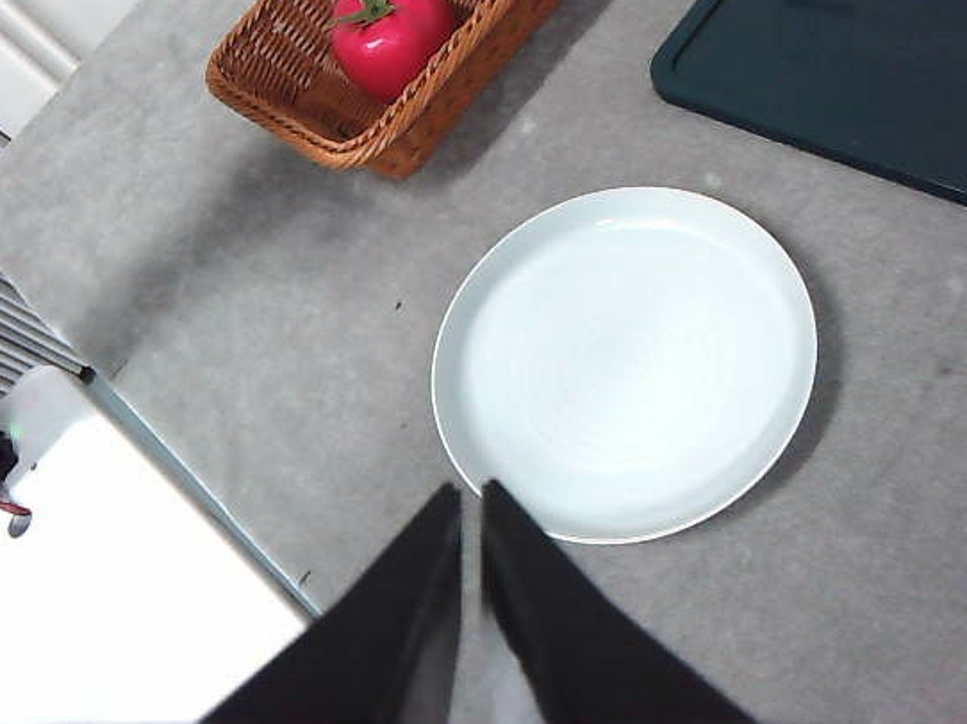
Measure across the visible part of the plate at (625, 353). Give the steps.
True size ≈ 18.4 cm
Edges: (469, 273), (781, 450)
Apparent size = √((781 - 469)² + (450 - 273)²) = 359 px
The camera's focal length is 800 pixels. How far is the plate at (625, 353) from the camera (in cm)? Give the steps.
Distance = focal length · true size / apparent size = 800 · 18.4 / 359 = 41.0 cm
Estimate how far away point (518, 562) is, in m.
0.094
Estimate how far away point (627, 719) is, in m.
0.066
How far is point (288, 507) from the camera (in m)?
0.444
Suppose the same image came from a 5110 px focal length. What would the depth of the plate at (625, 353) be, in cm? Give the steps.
Distance = focal length · true size / apparent size = 5110 · 18.4 / 359 = 261.9 cm
